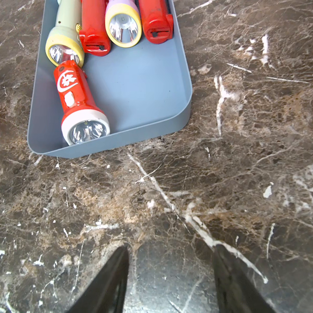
is it lined up with the lilac flashlight at (122, 24) within 2 inches or not
Yes or no?
Answer:
No
How far would the fingers have to move in a straight line to touch the plain red flashlight at (94, 24), in inches?
Answer:
10.5 inches
Along the approach axis only, how far from the fingertips to the lilac flashlight at (122, 24), in inches?
Answer:
8.1 inches
Estimate the gripper-frame move that brings the fingertips to the printed red flashlight at (80, 103). (in inches)
Answer:
3.9 inches to the left, then 1.9 inches up, then 5.3 inches forward
